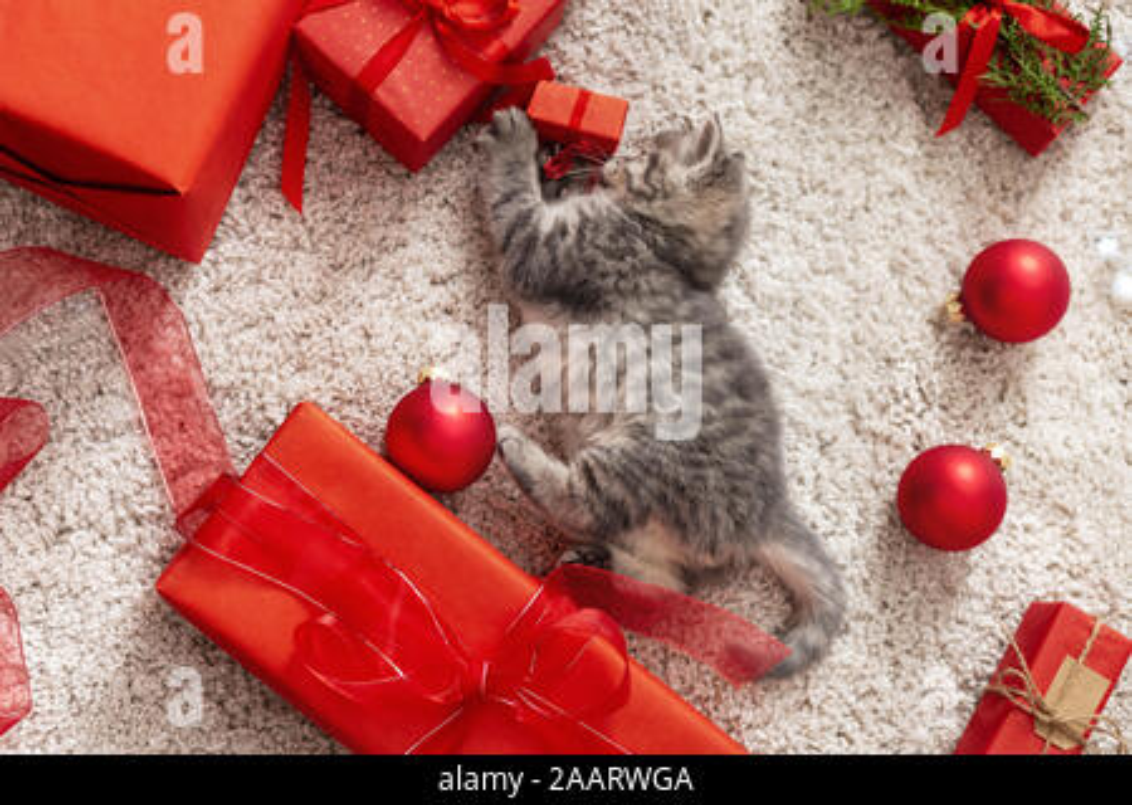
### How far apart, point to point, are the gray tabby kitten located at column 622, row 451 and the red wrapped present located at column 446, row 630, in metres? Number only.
0.137

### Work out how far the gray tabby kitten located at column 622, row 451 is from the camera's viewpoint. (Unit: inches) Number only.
32.8

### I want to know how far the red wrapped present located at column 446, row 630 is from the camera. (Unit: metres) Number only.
0.788

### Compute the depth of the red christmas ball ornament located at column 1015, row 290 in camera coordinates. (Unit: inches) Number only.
33.8

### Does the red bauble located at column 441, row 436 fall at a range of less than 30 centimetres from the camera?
no

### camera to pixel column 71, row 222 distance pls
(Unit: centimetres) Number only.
85.5

